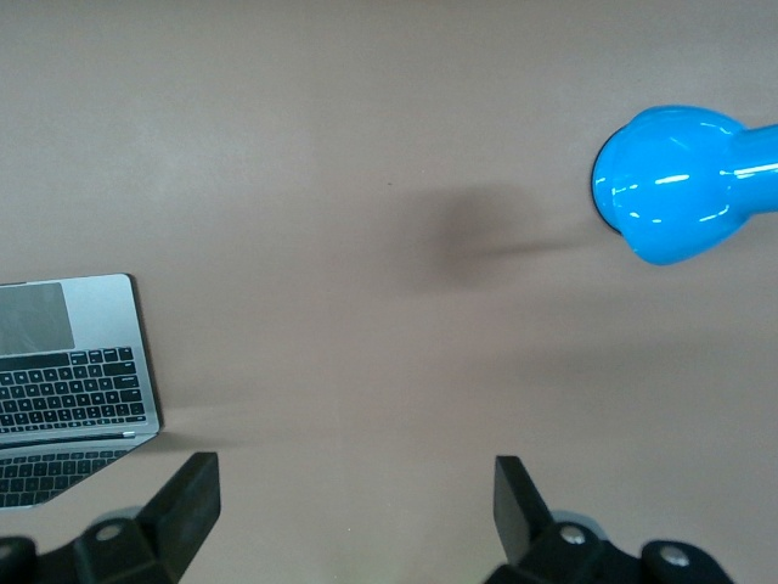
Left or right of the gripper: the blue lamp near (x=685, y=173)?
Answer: right
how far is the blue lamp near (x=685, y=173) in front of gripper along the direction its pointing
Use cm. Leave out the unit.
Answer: 17.2
